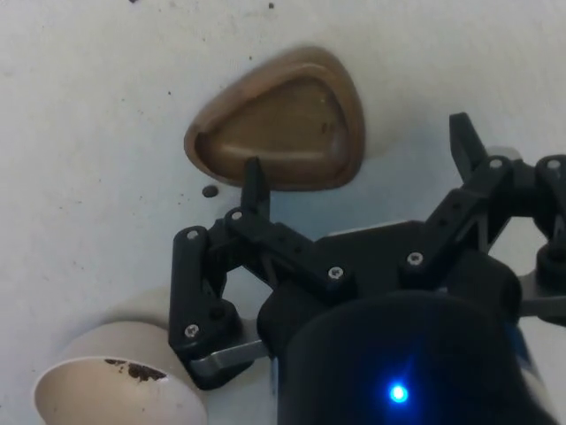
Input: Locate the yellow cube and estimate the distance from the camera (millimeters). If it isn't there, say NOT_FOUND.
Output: NOT_FOUND
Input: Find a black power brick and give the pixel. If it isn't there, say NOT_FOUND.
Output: NOT_FOUND
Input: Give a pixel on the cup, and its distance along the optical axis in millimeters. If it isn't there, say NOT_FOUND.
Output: (x=119, y=394), 423 millimetres
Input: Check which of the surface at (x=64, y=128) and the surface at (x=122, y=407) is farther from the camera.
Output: When the surface at (x=64, y=128) and the surface at (x=122, y=407) are compared by camera distance, the farther is the surface at (x=122, y=407).
